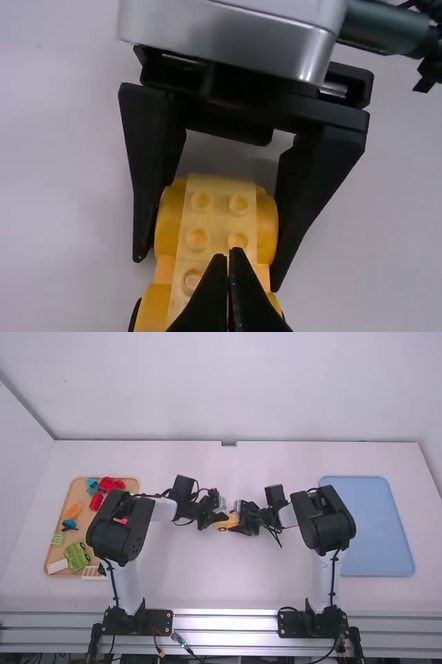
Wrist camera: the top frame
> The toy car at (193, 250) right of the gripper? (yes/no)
No
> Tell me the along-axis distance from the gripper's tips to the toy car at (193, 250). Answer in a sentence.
The forward distance from the fingertips along the gripper's pointing direction to the toy car at (193, 250) is 1.1 centimetres.
